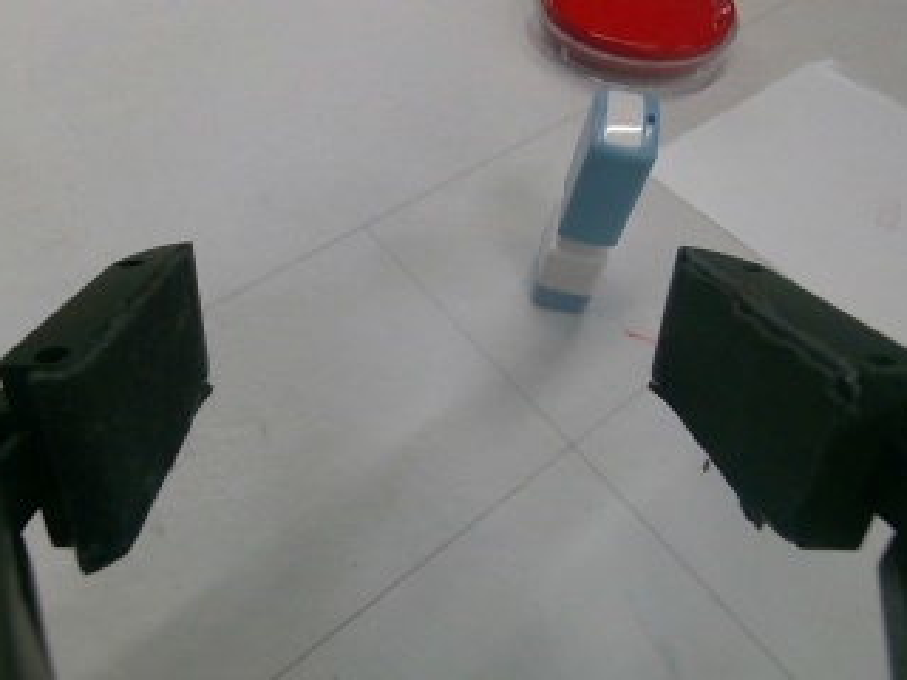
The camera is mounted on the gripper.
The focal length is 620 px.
Verify: width of the stamp > 0.04 metres? Return a boolean. -> False
How far into the scene is the stamp, counting from the camera? Roughly is fine. -> ~0.14 metres.
